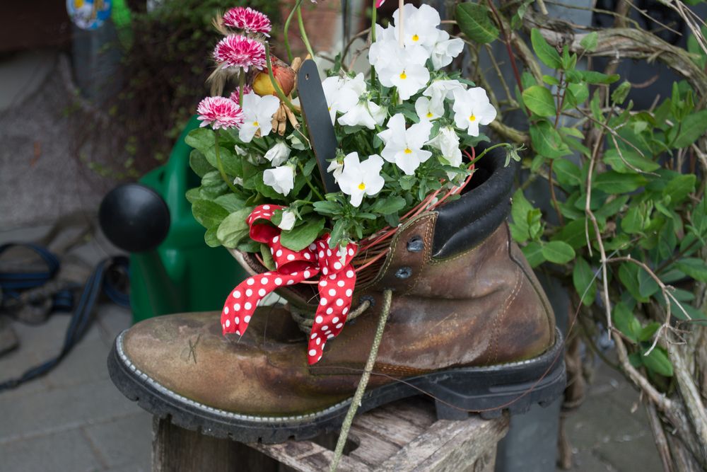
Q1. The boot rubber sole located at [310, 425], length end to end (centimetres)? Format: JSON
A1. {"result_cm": 29.3}

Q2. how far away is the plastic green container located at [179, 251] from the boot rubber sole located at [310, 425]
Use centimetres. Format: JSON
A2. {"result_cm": 37.1}

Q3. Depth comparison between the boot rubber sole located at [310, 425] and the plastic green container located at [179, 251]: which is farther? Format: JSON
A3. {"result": "plastic green container"}

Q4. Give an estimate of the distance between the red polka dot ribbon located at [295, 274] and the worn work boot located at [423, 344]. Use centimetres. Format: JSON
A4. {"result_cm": 11.0}

